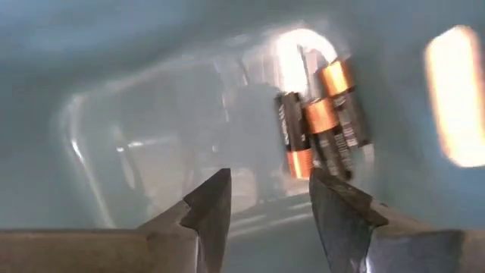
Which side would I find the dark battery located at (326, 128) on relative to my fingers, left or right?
right
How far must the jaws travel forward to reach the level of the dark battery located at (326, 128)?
about 2.8 centimetres
